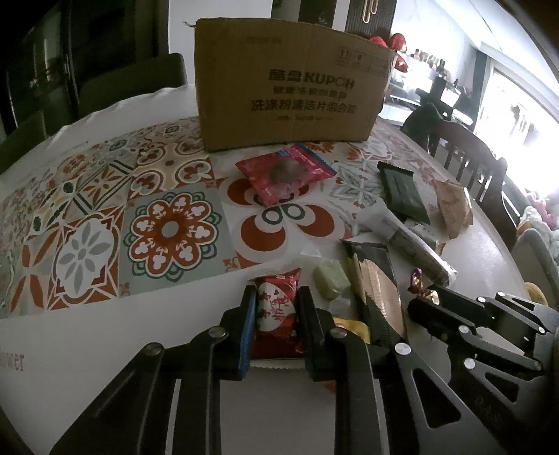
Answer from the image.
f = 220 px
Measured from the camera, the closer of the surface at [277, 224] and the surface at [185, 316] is the surface at [185, 316].
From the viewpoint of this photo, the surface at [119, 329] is 10 cm away.
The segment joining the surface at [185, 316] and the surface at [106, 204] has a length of 15 cm.
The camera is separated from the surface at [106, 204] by 16 cm.
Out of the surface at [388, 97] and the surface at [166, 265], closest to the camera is the surface at [166, 265].
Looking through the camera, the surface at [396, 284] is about 13 cm away.
